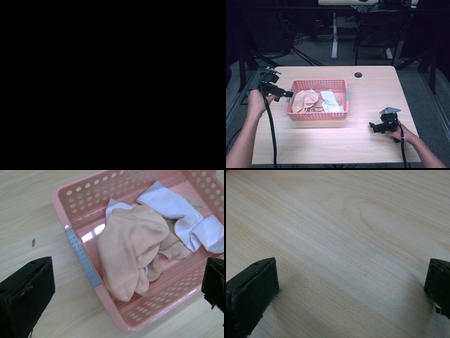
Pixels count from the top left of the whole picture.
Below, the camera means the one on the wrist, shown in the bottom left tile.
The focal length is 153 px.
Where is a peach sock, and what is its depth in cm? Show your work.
Location: (130, 246)
Opposite edges: (112, 295), (144, 205)
Apparent size = √((144 - 112)² + (295 - 205)²) = 96 px
True size ≈ 15.3 cm
Distance = focal length · true size / apparent size = 153 · 15.3 / 96 = 24.4 cm
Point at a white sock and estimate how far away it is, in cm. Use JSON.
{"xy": [189, 222], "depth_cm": 26.8}
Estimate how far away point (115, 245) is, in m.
0.220
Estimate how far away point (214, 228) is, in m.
0.295
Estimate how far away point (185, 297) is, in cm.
18.5
